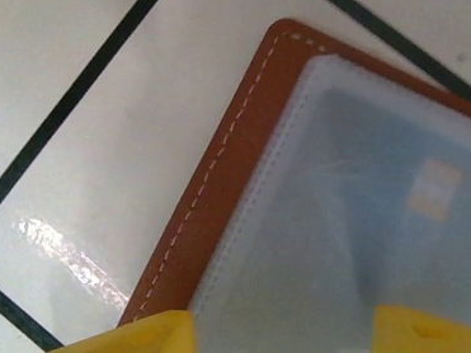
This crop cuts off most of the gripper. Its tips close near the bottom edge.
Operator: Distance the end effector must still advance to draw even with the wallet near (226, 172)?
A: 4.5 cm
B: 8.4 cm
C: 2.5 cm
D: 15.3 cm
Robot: C: 2.5 cm
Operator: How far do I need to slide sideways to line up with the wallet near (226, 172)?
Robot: left: 1.1 cm
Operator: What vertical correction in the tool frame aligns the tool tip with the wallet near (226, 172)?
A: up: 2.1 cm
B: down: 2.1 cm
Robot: A: up: 2.1 cm
